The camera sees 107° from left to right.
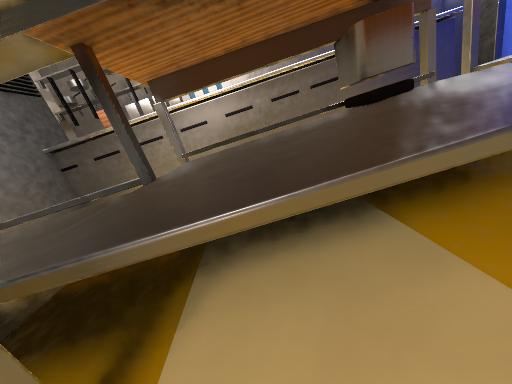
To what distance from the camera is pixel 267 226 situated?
32.71 inches

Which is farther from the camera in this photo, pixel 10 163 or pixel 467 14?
pixel 10 163

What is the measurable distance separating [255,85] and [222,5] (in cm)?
170.3

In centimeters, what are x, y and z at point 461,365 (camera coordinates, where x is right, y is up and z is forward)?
(30.3, -25.6, 28.2)

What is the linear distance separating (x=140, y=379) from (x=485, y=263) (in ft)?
2.56

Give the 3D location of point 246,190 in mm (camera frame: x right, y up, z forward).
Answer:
(-14, 2, 290)

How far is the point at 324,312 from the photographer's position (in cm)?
41.5

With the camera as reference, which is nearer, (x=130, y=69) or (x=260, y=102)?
(x=130, y=69)

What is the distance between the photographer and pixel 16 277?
247 mm

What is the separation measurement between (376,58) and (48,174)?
344.6 cm

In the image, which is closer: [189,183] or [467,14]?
[189,183]

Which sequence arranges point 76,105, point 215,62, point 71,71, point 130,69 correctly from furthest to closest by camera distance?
1. point 76,105
2. point 71,71
3. point 215,62
4. point 130,69

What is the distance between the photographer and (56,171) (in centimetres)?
244.4

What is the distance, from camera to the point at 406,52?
2.930ft

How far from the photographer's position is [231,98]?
7.695ft

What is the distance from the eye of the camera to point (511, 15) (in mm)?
2157

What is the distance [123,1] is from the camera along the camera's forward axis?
563 millimetres

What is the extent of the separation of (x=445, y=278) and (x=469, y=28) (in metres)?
1.84

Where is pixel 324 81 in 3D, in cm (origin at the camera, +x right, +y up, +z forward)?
(83.1, 134.0, 232.2)

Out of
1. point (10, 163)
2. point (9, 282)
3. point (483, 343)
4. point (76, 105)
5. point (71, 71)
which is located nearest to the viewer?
point (9, 282)

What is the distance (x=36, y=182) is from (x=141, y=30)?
8.548 ft

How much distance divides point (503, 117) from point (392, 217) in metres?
0.45

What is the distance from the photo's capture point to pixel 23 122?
7.374ft
